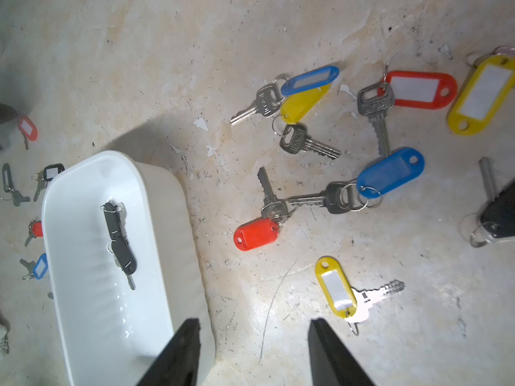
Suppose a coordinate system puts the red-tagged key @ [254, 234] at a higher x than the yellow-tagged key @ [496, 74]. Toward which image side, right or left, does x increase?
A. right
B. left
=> B
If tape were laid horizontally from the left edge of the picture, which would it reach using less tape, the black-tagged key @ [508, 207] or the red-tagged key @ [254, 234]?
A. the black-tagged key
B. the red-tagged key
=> B
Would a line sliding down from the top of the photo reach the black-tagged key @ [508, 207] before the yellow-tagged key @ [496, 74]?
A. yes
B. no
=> B
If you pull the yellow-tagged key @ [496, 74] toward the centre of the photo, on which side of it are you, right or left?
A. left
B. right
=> A
